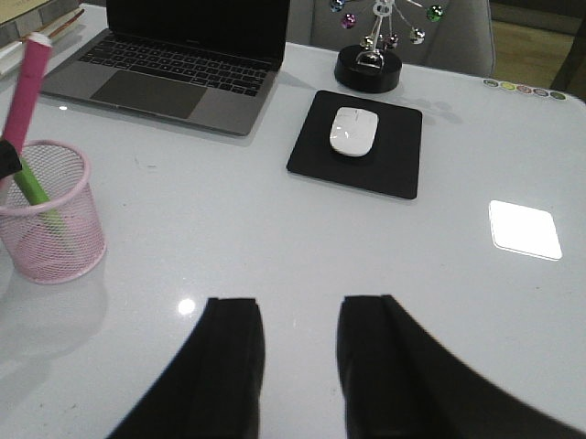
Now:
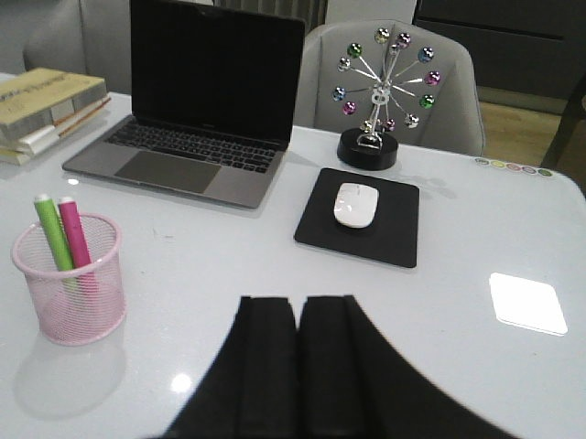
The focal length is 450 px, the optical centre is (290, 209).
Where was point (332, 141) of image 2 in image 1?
[330, 60]
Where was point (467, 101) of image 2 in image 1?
[478, 14]
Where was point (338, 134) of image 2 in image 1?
[336, 52]
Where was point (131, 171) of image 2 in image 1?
[108, 93]
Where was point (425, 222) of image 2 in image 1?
[427, 150]
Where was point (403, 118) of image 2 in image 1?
[408, 33]
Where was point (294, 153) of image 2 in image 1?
[287, 73]
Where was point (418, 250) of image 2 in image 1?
[419, 179]
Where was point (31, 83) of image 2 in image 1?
out of view
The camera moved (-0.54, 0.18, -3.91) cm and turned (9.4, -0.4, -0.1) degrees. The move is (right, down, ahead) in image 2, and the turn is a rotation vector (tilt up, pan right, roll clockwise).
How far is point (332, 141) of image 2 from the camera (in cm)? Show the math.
Same point in image 1: (330, 60)
Lens distortion: small
Without the rotation = (330, 60) rotated by (-9.4, 0.4, 0.1) degrees = (332, 138)
Shift in y = 138 - 141 = -3 px, too small to triangulate
Depth by eye: about 84.7 cm
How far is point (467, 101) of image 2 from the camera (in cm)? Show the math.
Same point in image 1: (478, 14)
Lens distortion: small
Without the rotation = (478, 14) rotated by (-9.4, 0.4, 0.1) degrees = (472, 96)
Shift in x = 472 - 467 = 5 px, too small to triangulate
Depth by eye: about 90.5 cm
